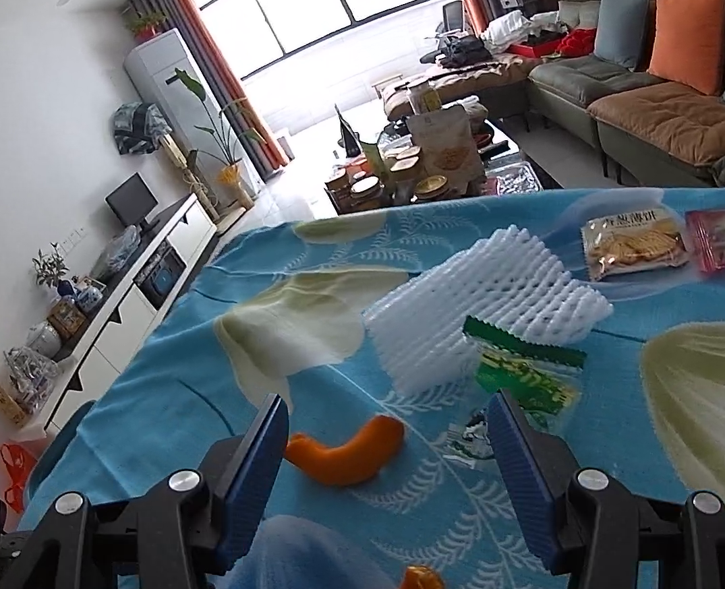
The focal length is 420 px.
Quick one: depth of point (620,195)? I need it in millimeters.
227

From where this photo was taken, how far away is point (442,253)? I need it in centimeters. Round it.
28

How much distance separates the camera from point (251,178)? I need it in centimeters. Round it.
327

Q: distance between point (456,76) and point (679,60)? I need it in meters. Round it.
1.24

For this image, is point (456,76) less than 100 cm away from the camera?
No.

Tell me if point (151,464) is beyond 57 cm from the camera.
No.

